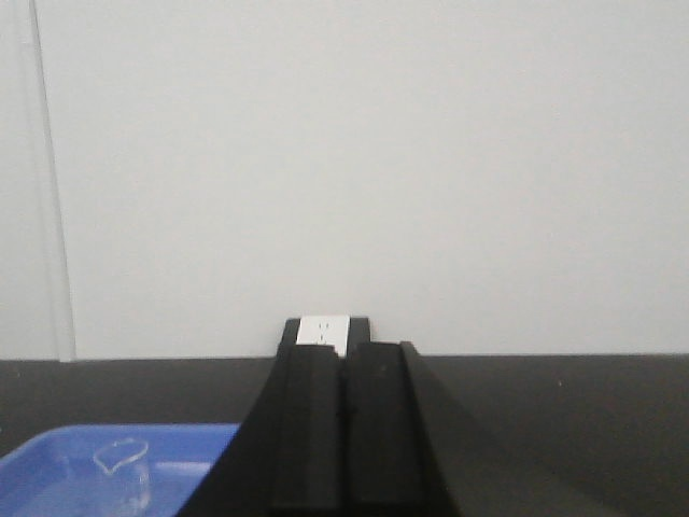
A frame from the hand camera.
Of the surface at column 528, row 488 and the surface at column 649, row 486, the surface at column 649, row 486 is lower.
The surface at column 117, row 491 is 24 mm above the work surface.
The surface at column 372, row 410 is 255 mm above the work surface.
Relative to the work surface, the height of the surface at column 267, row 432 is 256 mm.
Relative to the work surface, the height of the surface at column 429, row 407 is 256 mm.
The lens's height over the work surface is 294 mm.
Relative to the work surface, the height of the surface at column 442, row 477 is 256 mm.
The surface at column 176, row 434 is 25 mm above the work surface.
